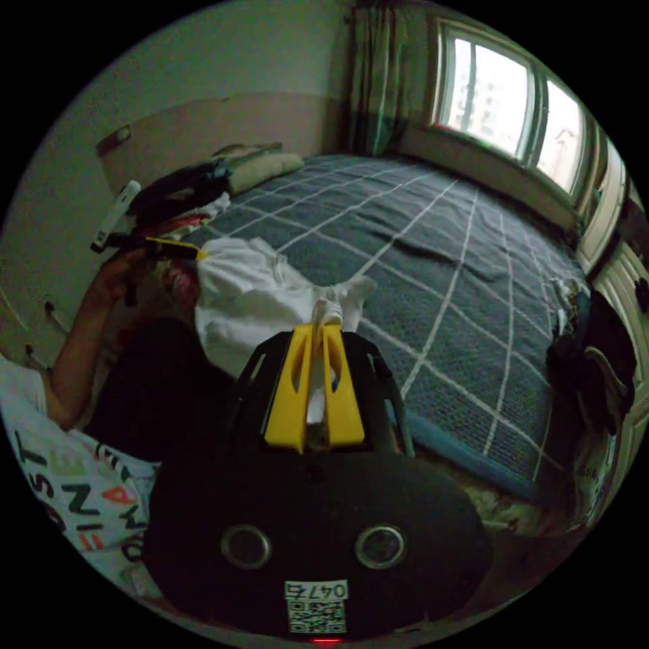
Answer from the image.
which is deeper the spot at column 426, row 342 or the spot at column 192, row 201 -> The spot at column 192, row 201 lies farther out.
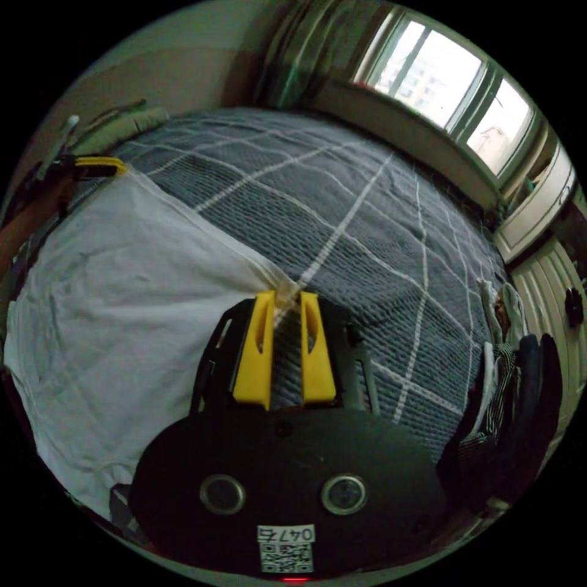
which is deeper the spot at column 405, row 302 or the spot at column 272, row 144 -> The spot at column 272, row 144 lies farther out.
